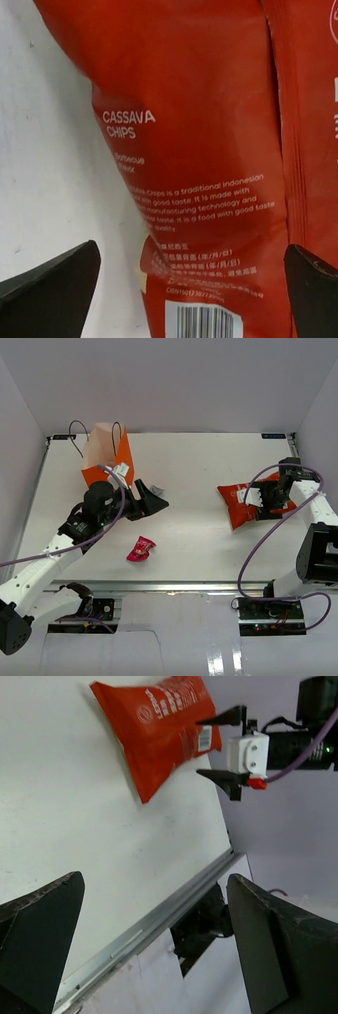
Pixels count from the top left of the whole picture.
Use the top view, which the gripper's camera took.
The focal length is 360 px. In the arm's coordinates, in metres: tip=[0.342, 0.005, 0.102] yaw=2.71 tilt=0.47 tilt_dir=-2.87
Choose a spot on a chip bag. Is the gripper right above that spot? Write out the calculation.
Chip bag: pixel (223, 166)
Going straight down, the gripper lands at: (180, 228)
Error right in the picture: about 0.018 m
Error up in the picture: about 0.029 m
Picture right, in the arm's axes = (cos(yaw), sin(yaw)) = (cos(2.71), sin(2.71)) = (-0.908, 0.418)
Picture up, in the arm's axes = (-sin(yaw), cos(yaw)) = (-0.418, -0.908)
Move = error right * picture right + error up * picture up = 0.018 * (-0.908, 0.418) + 0.029 * (-0.418, -0.908) = (-0.028, -0.019) m
Goal = tip + move = (0.342, 0.005) + (-0.028, -0.019) = (0.314, -0.014) m
Distance to move = sqrt((-0.028)^2 + (-0.019)^2) = 0.034 m
Lined up (within 0.02 m)? 0.034 >= 0.02, so no
